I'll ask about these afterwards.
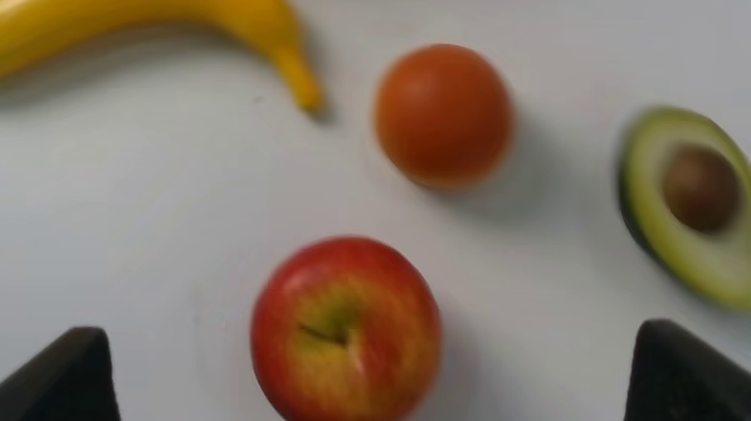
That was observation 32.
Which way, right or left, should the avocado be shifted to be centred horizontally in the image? left
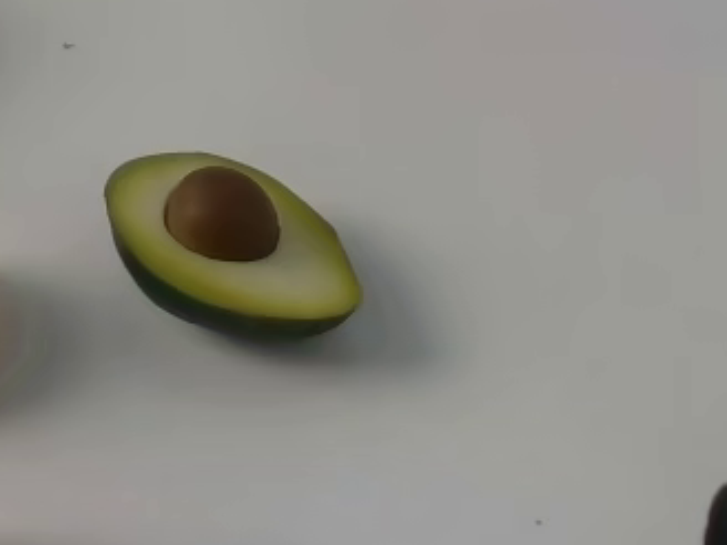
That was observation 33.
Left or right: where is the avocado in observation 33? left
